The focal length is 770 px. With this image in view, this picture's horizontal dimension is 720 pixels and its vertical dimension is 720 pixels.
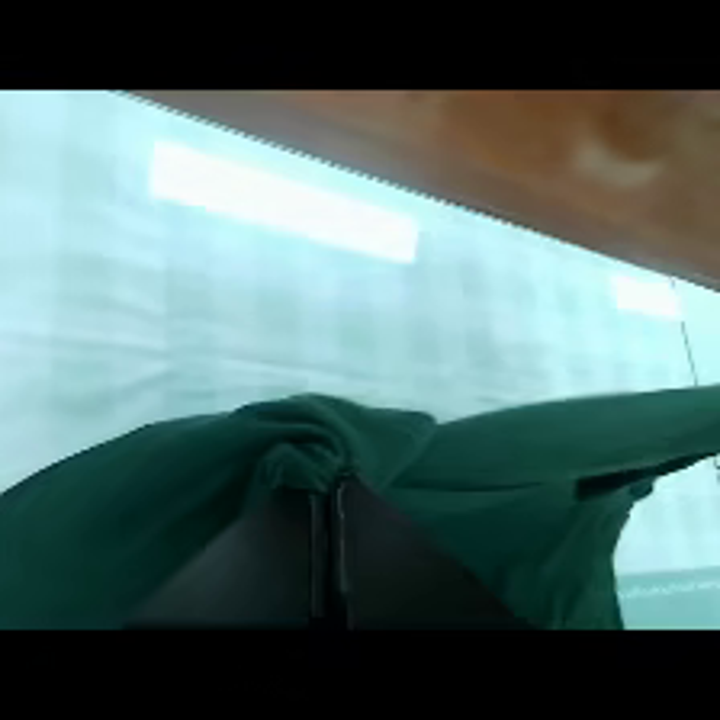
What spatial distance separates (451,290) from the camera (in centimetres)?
71.0

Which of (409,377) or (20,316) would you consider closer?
(20,316)

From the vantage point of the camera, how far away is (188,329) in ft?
1.771

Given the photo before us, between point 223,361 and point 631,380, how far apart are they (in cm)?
50.1

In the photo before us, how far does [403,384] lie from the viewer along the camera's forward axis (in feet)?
2.108

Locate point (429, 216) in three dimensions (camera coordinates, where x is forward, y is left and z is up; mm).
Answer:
(725, -88, 146)

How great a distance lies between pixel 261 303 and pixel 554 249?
391 millimetres

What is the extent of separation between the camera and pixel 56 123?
20.71 inches

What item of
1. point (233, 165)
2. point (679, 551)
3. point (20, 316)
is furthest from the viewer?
point (679, 551)

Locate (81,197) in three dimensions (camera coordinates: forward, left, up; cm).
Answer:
(52.2, 17.1, 11.8)

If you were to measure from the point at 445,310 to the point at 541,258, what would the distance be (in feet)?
0.571

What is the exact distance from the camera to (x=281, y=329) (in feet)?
1.926

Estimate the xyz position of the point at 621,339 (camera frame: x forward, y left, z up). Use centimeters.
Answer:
(85.7, -31.8, 3.7)

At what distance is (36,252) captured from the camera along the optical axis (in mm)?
492

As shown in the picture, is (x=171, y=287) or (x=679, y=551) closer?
(x=171, y=287)

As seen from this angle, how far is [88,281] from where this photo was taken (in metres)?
0.506

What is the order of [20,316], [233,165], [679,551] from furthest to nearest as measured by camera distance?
1. [679,551]
2. [233,165]
3. [20,316]

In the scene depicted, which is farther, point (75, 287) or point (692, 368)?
point (692, 368)

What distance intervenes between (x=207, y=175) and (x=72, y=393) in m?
0.209

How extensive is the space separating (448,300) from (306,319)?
162 mm

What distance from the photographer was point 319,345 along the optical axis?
0.604 meters

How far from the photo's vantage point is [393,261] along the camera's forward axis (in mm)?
679

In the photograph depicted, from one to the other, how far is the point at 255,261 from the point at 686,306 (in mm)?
625
